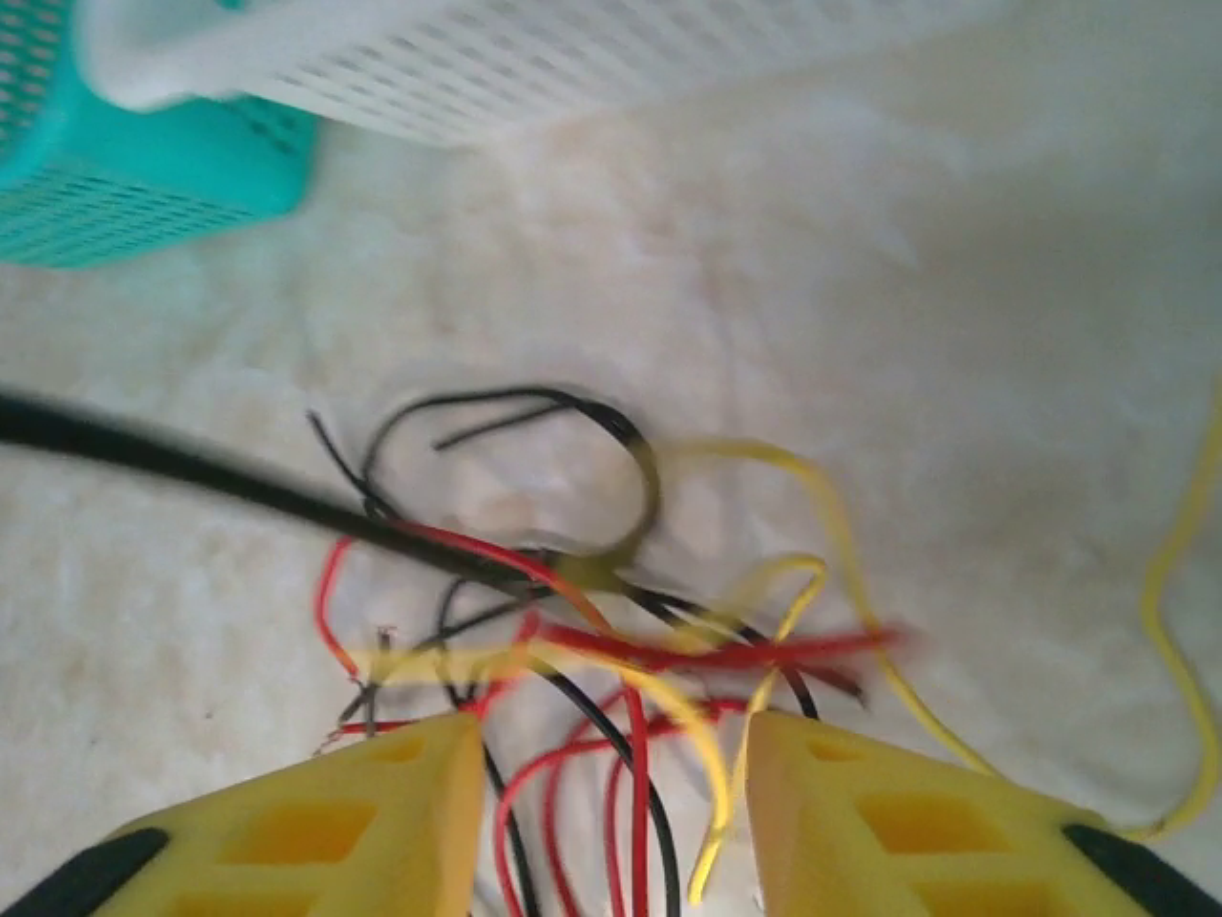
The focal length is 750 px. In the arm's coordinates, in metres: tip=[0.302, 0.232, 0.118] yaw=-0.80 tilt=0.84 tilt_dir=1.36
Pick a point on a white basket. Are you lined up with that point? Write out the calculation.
White basket: at (434, 71)
Going straight down, the gripper lands at: (839, 692)
Error right in the picture ≈ -0.077 m
Error up in the picture ≈ 0.157 m
Picture right, in the arm's axes = (cos(yaw), sin(yaw)) = (cos(-0.80), sin(-0.80)) = (0.697, -0.717)
Picture up, in the arm's axes = (-sin(yaw), cos(yaw)) = (0.717, 0.697)
Move = error right × picture right + error up × picture up = -0.077 × (0.697, -0.717) + 0.157 × (0.717, 0.697) = (0.059, 0.165) m
New position = tip + move = (0.302, 0.232) + (0.059, 0.165) = (0.361, 0.397) m
Distance to move = √(0.059² + 0.165²) = 0.175 m
Lined up (within 0.02 m)? 0.175 ≥ 0.02, so no
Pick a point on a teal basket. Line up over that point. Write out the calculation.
Teal basket: at (104, 182)
Going straight down, the gripper lands at: (839, 692)
Error right in the picture ≈ -0.212 m
Error up in the picture ≈ 0.161 m
Picture right, in the arm's axes = (cos(yaw), sin(yaw)) = (cos(-0.80), sin(-0.80)) = (0.697, -0.717)
Picture up, in the arm's axes = (-sin(yaw), cos(yaw)) = (0.717, 0.697)
Move = error right × picture right + error up × picture up = -0.212 × (0.697, -0.717) + 0.161 × (0.717, 0.697) = (-0.032, 0.264) m
New position = tip + move = (0.302, 0.232) + (-0.032, 0.264) = (0.270, 0.496) m
Distance to move = √((-0.032)² + 0.264²) = 0.266 m
Lined up before the move (within 0.02 m)? 0.266 ≥ 0.02, so no
